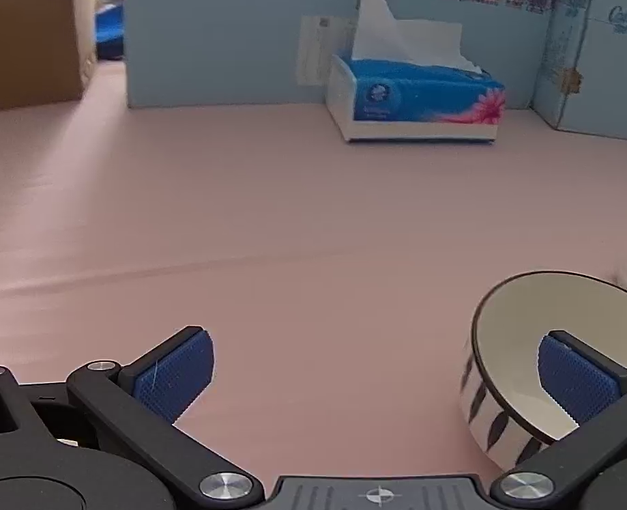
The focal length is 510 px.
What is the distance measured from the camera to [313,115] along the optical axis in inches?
19.47

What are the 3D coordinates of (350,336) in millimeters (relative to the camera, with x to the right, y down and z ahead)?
(19, 43, 264)

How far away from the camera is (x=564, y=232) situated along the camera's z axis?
0.357m

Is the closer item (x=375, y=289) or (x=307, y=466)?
(x=307, y=466)

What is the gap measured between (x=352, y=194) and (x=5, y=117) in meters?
0.385

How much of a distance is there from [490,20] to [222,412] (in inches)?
19.29

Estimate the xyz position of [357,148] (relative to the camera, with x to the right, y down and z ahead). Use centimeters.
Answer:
(3.8, -9.3, 44.1)

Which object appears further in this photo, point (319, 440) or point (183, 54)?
point (183, 54)

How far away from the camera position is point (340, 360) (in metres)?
0.251

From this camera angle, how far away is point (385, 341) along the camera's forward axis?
26.2 centimetres

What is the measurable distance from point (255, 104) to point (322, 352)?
13.03 inches

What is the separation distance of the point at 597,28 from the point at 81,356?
557 millimetres

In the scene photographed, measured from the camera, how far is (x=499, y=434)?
169mm

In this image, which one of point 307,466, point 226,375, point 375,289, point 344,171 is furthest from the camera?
point 344,171

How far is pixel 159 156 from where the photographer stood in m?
0.405

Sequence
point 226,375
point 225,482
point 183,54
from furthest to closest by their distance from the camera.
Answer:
point 183,54 > point 226,375 > point 225,482

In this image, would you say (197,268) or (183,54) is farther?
(183,54)

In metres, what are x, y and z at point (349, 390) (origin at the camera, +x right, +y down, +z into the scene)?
(0.016, 0.064, 0.237)

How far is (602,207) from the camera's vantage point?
39.3 cm

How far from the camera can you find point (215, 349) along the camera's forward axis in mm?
251

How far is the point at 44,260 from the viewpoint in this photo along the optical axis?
292mm

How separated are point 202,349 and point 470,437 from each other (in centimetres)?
14.2

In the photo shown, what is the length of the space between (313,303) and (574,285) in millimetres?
139
